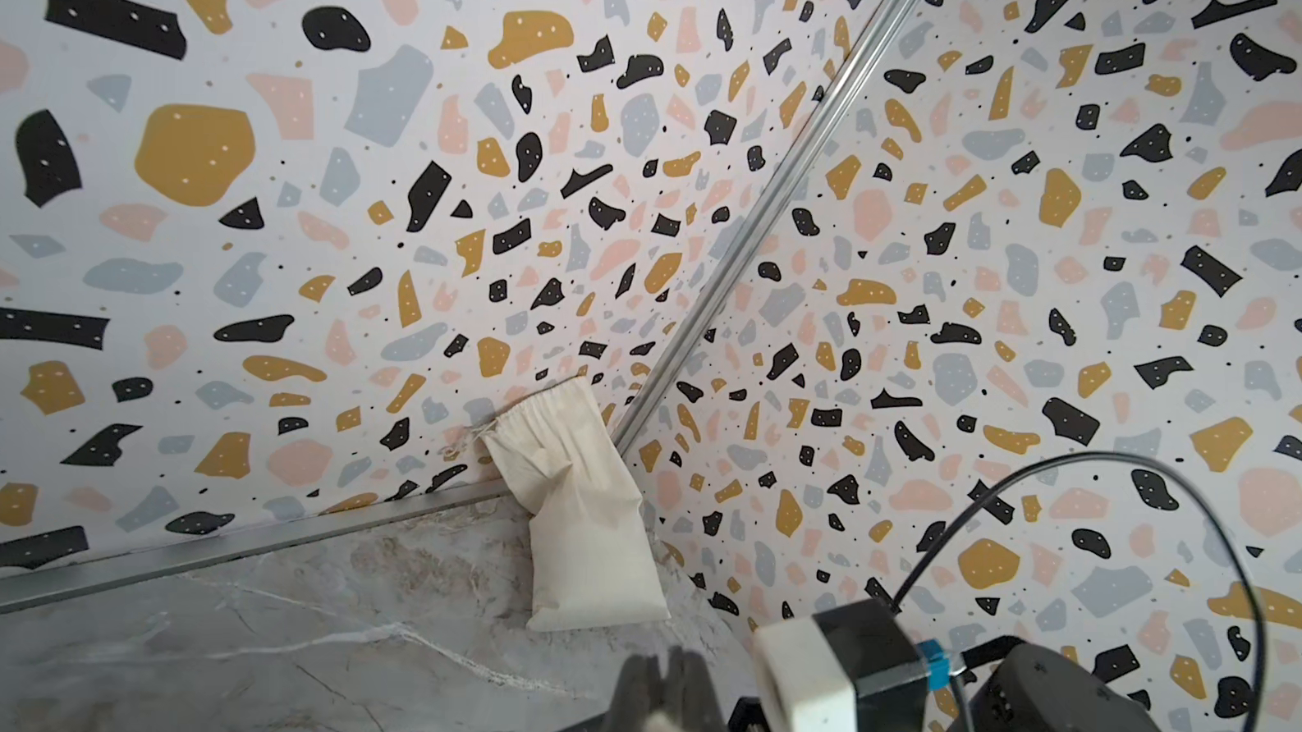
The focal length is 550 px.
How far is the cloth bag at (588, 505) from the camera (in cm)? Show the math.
Real span ≈ 13.7 cm
Edges: (530, 520), (640, 493)
Apparent span = sqrt((640 - 530)^2 + (520 - 493)^2) = 113 px
Depth = focal length * real span / apparent span = 550 * 13.7 / 113 = 66.7 cm
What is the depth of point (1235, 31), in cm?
56.0
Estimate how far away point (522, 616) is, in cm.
60.5
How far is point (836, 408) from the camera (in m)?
0.771
